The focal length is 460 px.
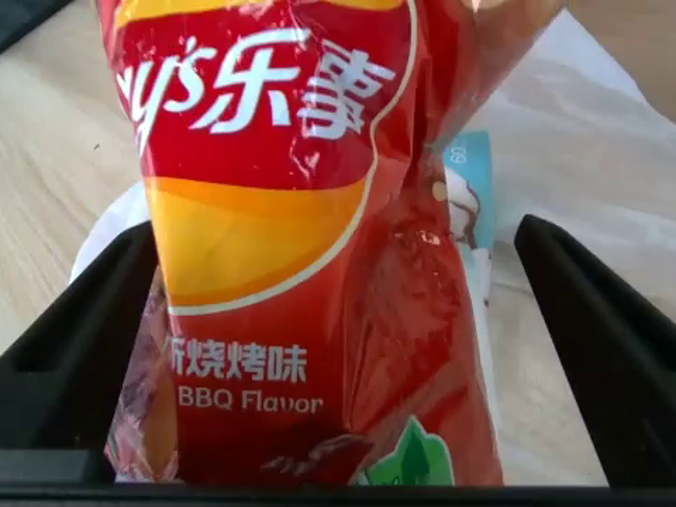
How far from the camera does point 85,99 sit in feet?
1.70

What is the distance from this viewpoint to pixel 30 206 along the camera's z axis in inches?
16.62

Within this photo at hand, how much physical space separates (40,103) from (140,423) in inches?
23.52

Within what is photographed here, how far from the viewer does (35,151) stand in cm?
48.0

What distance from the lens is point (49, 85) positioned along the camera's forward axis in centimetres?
56.8

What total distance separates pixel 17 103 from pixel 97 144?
0.21m

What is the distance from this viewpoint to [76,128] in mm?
485

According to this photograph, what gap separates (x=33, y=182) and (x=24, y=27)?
1.124ft

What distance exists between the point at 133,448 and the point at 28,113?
0.59 metres

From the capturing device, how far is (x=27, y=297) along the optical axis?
13.76 inches

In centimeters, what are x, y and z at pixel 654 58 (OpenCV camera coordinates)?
(20.9, -12.9, 31.5)

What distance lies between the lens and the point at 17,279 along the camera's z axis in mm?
366

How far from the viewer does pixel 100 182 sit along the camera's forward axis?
1.356ft

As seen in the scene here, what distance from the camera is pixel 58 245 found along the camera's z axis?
377 millimetres

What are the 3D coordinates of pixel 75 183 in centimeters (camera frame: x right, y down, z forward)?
(-24.9, -6.7, 42.3)

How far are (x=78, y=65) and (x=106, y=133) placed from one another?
19.6 centimetres

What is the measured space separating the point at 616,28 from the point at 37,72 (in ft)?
2.19

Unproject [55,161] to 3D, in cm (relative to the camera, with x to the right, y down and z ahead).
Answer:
(-29.1, -9.6, 45.7)
